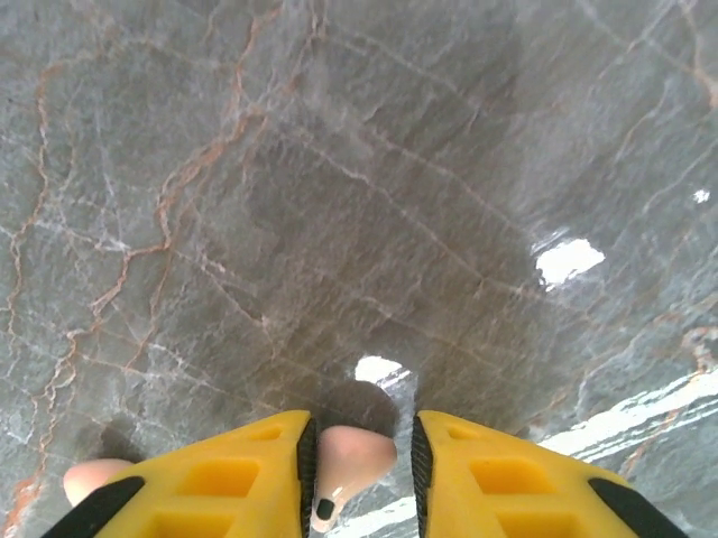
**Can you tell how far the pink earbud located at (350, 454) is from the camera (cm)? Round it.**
Roughly 9 centimeters.

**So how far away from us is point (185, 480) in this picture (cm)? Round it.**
The camera is 7 centimeters from point (185, 480).

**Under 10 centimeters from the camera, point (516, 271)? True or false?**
True.

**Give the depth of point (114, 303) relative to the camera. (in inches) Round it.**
It's about 3 inches away.

